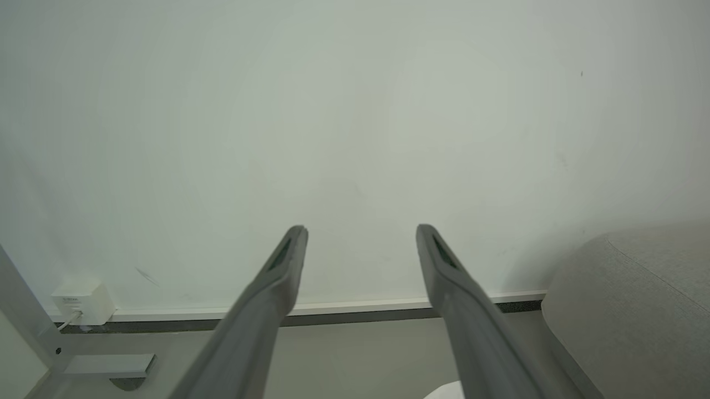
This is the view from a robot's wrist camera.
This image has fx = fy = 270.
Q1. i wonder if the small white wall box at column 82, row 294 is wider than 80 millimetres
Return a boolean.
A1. true

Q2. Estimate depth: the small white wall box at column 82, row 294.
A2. The small white wall box at column 82, row 294 sits about 555 millimetres away.

